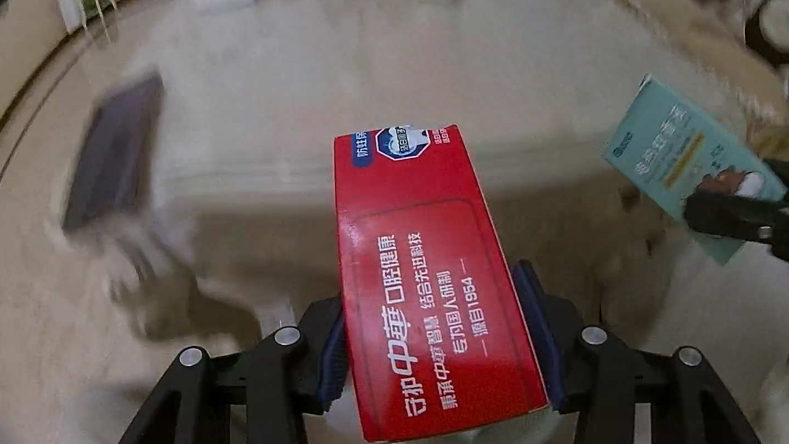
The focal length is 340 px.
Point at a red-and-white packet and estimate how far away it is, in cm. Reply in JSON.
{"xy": [441, 356], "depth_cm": 7.9}
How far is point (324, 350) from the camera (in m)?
0.076
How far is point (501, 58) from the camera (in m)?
0.285
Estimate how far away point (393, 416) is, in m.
0.072
